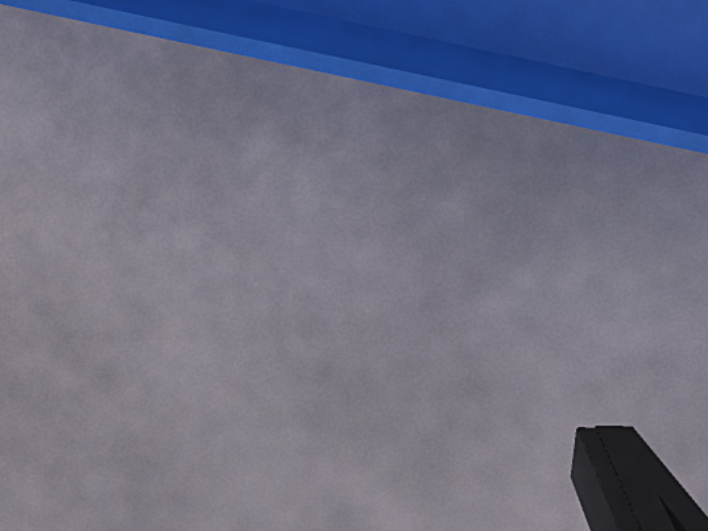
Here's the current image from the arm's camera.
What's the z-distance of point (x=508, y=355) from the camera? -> 286 mm.
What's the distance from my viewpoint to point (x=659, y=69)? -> 251 mm.
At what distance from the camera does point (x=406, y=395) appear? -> 292 mm.
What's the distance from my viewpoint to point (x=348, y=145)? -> 264 mm.
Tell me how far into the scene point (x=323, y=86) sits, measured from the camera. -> 258 mm.
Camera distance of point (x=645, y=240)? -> 271 mm.
